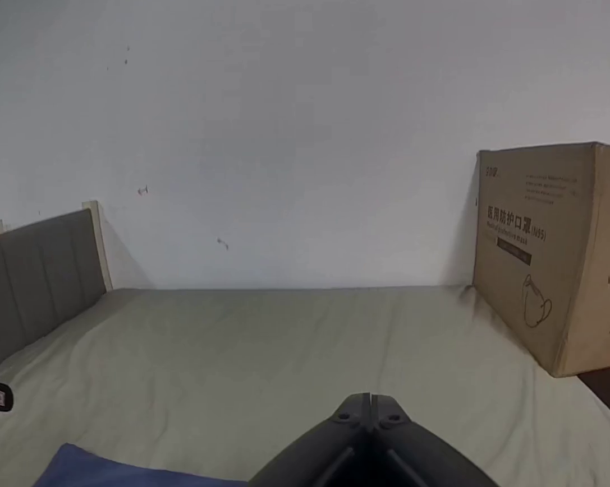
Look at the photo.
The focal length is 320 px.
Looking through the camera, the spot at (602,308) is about 0.437 metres away.
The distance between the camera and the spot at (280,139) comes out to 1.072 metres.
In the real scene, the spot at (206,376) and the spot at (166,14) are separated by 1.304 metres, point to point.
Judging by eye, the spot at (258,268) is 1.185 metres from the camera.
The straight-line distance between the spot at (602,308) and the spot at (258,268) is 1.069 metres.
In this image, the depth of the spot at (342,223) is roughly 1.105 metres.
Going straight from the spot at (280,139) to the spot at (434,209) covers 0.585 metres.
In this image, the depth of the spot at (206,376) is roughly 0.642 metres.
